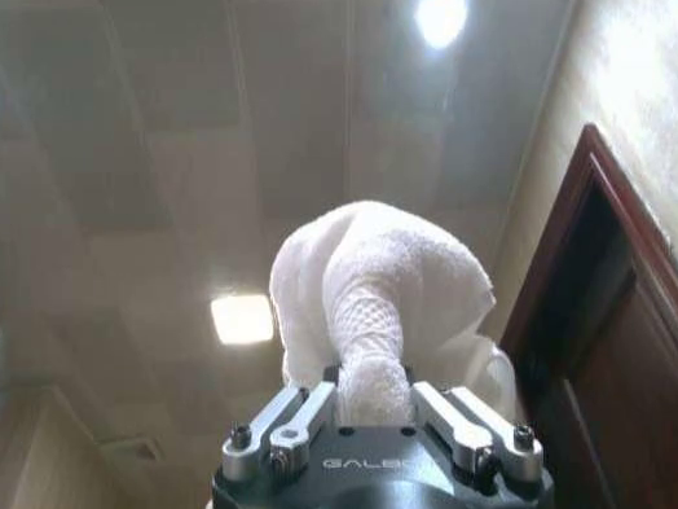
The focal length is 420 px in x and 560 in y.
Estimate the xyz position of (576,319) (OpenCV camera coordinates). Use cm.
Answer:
(73.0, 14.8, 127.5)

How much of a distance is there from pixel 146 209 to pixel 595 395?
4.592ft

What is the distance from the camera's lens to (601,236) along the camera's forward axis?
3.638 feet

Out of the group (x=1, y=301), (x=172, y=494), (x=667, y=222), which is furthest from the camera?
(x=172, y=494)

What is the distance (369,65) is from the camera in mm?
1106

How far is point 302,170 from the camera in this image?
127.1 cm

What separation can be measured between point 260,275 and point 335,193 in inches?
14.71

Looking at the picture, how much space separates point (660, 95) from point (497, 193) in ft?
1.981

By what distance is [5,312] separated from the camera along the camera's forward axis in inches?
58.20

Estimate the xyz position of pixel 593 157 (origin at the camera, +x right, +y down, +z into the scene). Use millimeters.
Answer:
(627, -180, 1016)

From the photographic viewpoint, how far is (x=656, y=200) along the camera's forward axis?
0.856 meters

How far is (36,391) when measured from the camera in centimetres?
175.6

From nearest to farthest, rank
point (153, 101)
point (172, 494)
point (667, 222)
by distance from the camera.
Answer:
point (667, 222), point (153, 101), point (172, 494)

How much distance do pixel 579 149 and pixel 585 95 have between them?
10.4 cm

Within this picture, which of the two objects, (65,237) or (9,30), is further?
(65,237)

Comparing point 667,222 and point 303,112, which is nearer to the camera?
point 667,222

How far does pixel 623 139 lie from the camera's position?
36.92 inches

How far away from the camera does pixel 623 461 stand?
1.123m

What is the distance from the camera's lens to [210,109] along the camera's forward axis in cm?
112.3

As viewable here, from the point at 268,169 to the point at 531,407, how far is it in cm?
113.2

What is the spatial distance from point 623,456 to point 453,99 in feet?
2.836

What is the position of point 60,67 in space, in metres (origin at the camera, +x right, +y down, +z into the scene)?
(-0.676, -0.340, 1.021)

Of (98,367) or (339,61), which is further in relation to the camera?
(98,367)
